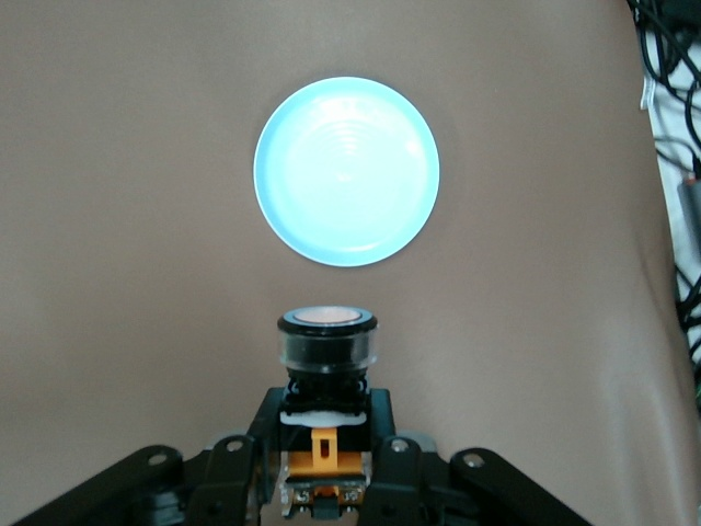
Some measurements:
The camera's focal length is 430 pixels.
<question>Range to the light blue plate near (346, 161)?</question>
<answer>about 43.6cm</answer>
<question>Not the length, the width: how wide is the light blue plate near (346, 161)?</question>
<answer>about 18.5cm</answer>
